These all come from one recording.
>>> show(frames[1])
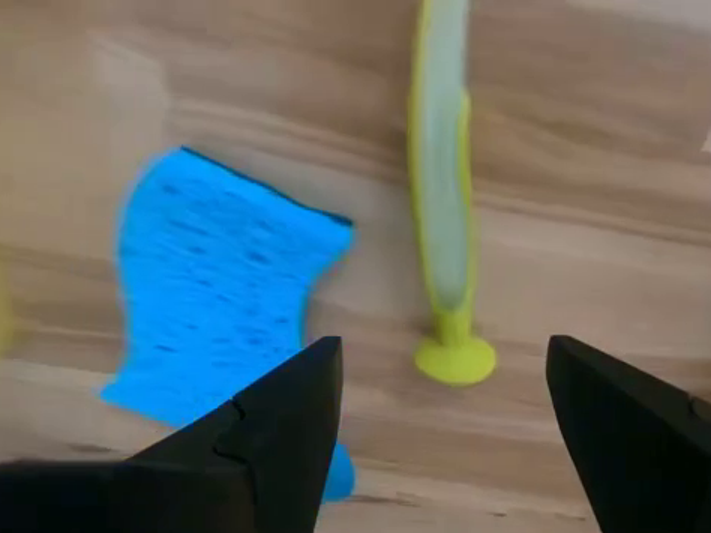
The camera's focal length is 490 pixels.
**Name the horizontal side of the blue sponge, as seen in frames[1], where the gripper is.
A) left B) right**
B

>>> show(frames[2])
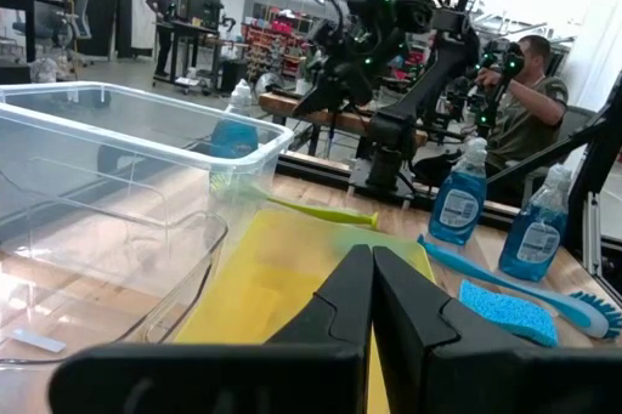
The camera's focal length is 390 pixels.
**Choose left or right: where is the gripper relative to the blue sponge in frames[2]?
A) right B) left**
B

